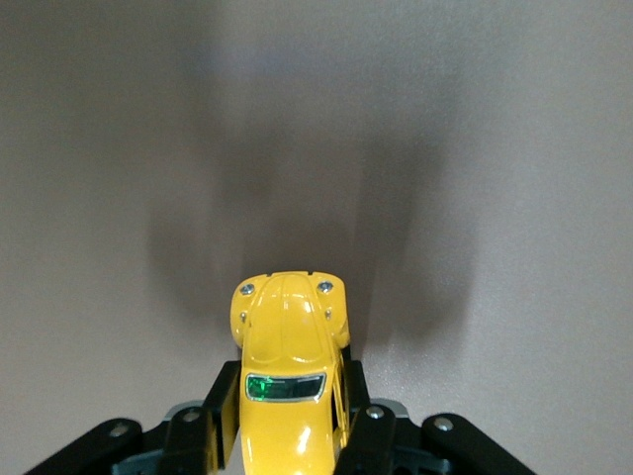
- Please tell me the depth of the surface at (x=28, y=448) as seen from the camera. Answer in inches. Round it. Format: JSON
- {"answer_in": 7}
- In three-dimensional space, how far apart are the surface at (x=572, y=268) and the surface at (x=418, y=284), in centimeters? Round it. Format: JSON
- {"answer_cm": 6}
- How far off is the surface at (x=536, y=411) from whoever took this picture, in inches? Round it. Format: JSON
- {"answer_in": 6}
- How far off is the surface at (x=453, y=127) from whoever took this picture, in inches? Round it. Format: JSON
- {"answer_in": 6}
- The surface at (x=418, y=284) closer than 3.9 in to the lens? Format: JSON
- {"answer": false}
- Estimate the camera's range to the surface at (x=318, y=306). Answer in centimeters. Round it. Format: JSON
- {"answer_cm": 14}
